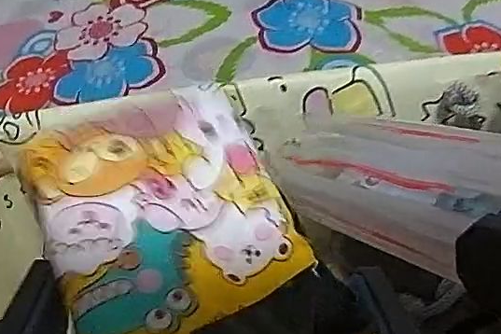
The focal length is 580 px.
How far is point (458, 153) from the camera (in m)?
0.128
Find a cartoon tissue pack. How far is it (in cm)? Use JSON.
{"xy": [209, 326], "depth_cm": 9.6}
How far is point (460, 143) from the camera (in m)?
0.131
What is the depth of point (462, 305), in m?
0.160
